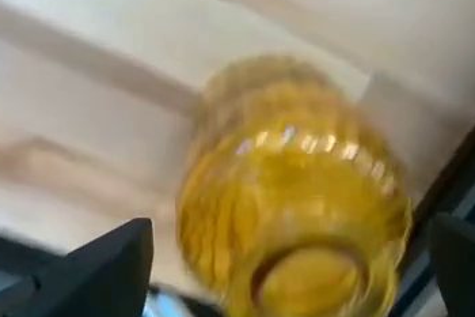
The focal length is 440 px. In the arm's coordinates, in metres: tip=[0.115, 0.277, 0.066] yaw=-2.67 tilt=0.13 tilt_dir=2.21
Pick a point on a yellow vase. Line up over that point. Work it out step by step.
Yellow vase: at (293, 204)
Spot straight below the gripper: (293, 234)
Gap right in the picture ≈ -0.003 m
Gap up in the picture ≈ 0.017 m
Picture right, in the arm's axes = (cos(yaw), sin(yaw)) = (cos(-2.67), sin(-2.67)) = (-0.891, -0.454)
Picture up, in the arm's axes = (-sin(yaw), cos(yaw)) = (0.454, -0.891)
Move = gap right * picture right + gap up * picture up = -0.003 * (-0.891, -0.454) + 0.017 * (0.454, -0.891) = (0.010, -0.014) m
Target = tip + move = (0.115, 0.277) + (0.010, -0.014) = (0.125, 0.263) m
Distance to move = sqrt(0.010^2 + (-0.014)^2) = 0.017 m
Lined up to begin with (within 0.02 m)? 0.017 < 0.02, so yes
